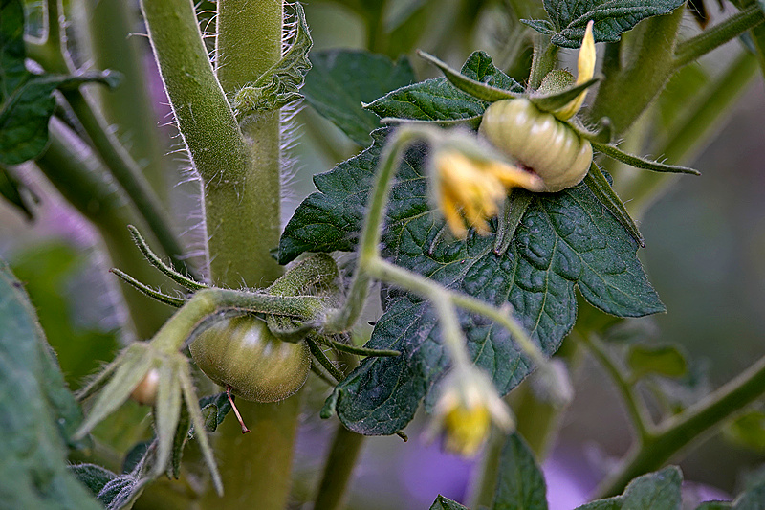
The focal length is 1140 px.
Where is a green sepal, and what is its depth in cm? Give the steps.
Position in the image: (641, 161)
Edges: (593, 146), (700, 174)
Size in the image = √((700 - 593)² + (174 - 146)²) = 111 px
Real size ≈ 2.1 cm
Distance from the camera = focal length × real size / size in the image = 1140 × 2.1 / 111 = 21.6 cm
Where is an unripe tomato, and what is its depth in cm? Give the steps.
Position in the image: (251, 359)
Edges: (194, 340), (305, 378)
Size in the image = √((305 - 194)² + (378 - 340)²) = 117 px
Real size ≈ 2.2 cm
Distance from the camera = focal length × real size / size in the image = 1140 × 2.2 / 117 = 21.4 cm
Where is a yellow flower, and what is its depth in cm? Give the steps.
Position in the image: (475, 188)
Edges: (437, 193), (540, 178)
Size in the image = √((540 - 437)² + (193 - 178)²) = 104 px
Real size ≈ 1.6 cm
Distance from the camera = focal length × real size / size in the image = 1140 × 1.6 / 104 = 17.5 cm
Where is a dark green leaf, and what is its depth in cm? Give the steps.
Position in the image: (471, 269)
Edges: (282, 260), (638, 266)
Size in the image = √((638 - 282)² + (266 - 260)²) = 356 px
Real size ≈ 6.9 cm
Distance from the camera = focal length × real size / size in the image = 1140 × 6.9 / 356 = 22.1 cm
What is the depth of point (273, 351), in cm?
21.3
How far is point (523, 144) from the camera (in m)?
0.207
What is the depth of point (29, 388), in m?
0.185
